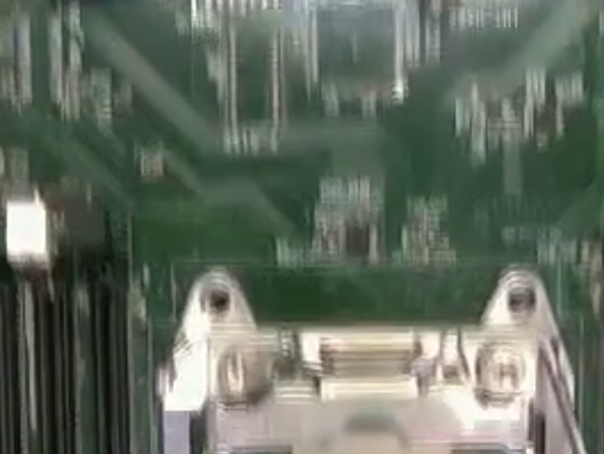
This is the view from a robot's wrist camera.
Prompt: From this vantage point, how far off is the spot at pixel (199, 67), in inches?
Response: 6.6 inches, roughly.

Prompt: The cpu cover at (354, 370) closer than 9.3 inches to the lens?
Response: yes

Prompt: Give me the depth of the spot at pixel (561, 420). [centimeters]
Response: About 16.3 centimeters from the camera.

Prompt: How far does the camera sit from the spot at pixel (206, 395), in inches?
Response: Depth: 6.3 inches.

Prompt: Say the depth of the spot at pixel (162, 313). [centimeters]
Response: 16.5 centimeters, roughly.

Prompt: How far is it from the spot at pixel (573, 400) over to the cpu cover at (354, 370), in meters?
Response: roughly 0.041 meters

